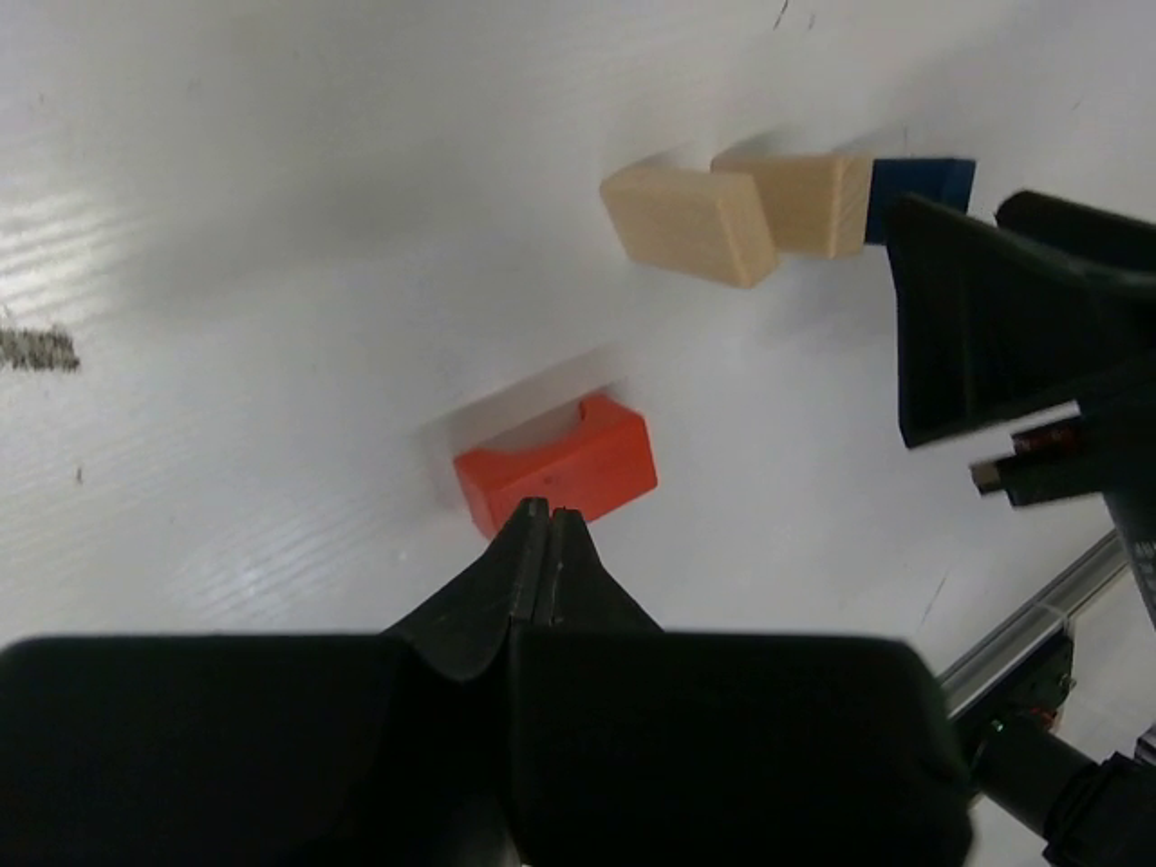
If a cover slid in from the right edge of the image, would the pale wood block at x=683, y=221 be hidden before or after the dark blue block at x=941, y=181?
1) after 2) before
=> 1
Would moving the gripper leftward in the image take it from the dark blue block at x=941, y=181 toward the orange-red block at x=600, y=465?
1) yes 2) no
=> 1
